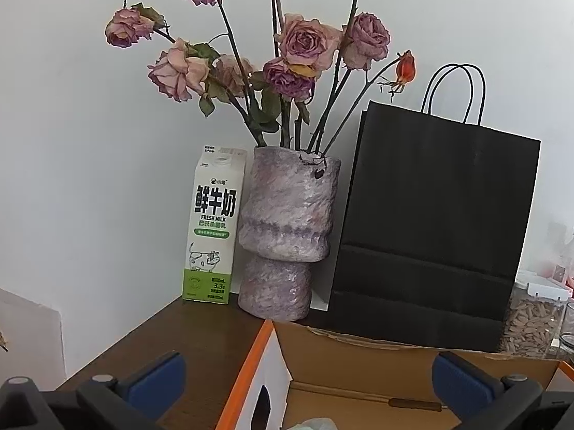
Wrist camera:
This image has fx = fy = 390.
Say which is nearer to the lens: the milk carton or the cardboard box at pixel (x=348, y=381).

cardboard box

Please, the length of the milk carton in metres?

0.236

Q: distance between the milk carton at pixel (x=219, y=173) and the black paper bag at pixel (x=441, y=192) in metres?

0.315

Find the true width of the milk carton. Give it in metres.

0.070

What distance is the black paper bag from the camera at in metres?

0.504

